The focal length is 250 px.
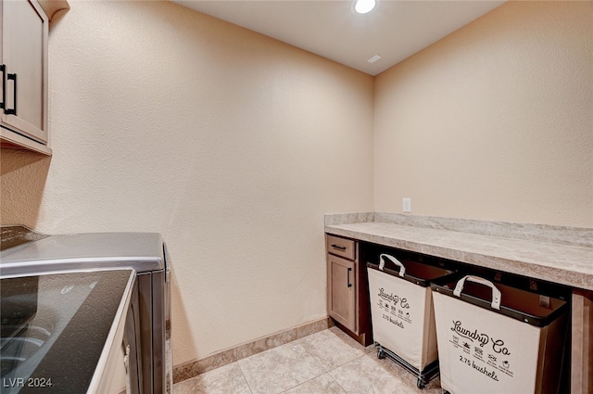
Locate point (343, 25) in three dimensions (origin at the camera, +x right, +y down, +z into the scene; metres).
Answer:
(0.33, -1.20, 1.73)

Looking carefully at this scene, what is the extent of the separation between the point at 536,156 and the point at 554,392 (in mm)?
1179

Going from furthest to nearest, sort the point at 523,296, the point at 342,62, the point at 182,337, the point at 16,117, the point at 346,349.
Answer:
the point at 342,62 > the point at 346,349 > the point at 182,337 > the point at 523,296 > the point at 16,117

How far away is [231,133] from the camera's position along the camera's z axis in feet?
5.59

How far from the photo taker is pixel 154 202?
1474 mm

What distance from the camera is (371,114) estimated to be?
2.43 metres

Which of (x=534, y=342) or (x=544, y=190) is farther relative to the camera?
(x=544, y=190)

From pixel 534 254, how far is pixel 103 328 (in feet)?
5.14

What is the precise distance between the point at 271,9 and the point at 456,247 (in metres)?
1.78

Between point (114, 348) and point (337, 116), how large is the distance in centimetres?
213

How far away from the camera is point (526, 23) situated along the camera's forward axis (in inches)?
57.9

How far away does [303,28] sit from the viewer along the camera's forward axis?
1.76 meters

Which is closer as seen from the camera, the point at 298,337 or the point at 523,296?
the point at 523,296

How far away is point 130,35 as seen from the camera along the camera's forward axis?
141cm

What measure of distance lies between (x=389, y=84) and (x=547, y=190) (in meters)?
1.46

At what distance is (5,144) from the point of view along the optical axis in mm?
1074

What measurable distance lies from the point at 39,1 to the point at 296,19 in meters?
1.33

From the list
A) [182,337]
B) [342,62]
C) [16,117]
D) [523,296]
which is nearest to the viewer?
[16,117]

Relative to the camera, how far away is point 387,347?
1668 millimetres

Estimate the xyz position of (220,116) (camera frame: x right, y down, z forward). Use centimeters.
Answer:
(-51, -54, 167)

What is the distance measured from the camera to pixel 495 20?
1.60m

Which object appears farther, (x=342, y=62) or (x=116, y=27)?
(x=342, y=62)

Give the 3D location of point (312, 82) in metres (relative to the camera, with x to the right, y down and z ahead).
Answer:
(0.14, -0.96, 2.07)
